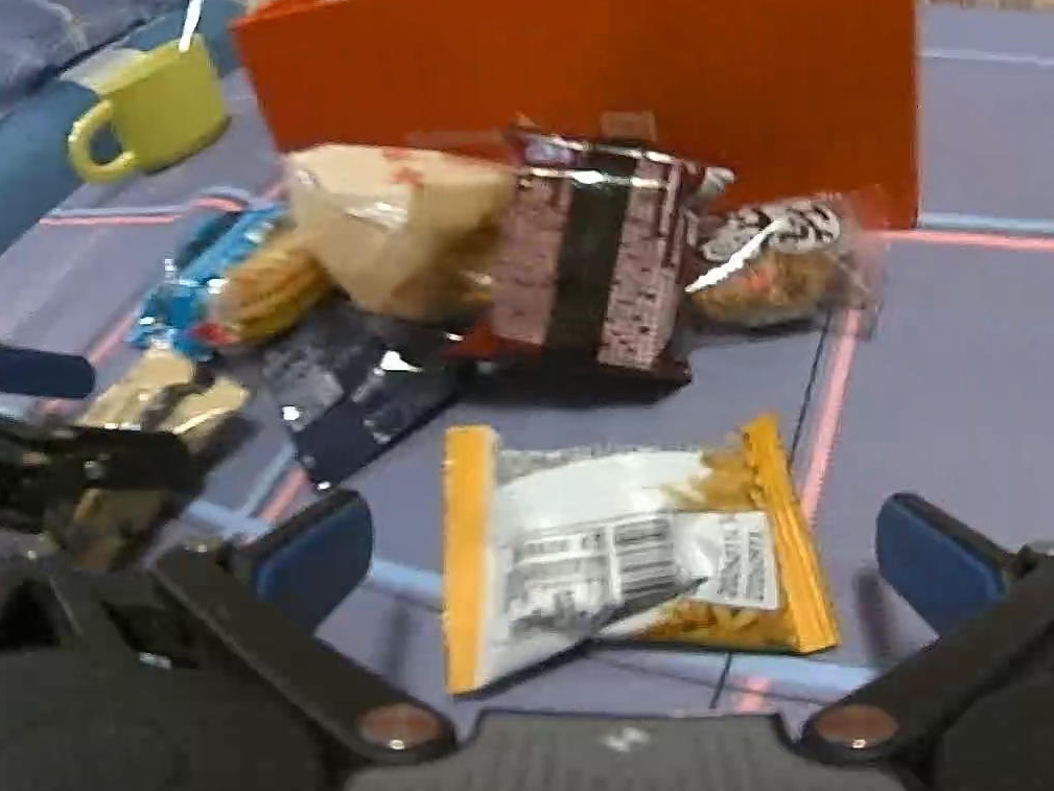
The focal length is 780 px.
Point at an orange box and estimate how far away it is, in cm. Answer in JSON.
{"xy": [767, 61], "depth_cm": 23.5}
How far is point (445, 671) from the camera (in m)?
0.163
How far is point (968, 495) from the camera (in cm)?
17.4
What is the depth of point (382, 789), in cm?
4.7
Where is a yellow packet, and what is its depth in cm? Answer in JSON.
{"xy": [646, 541], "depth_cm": 15.6}
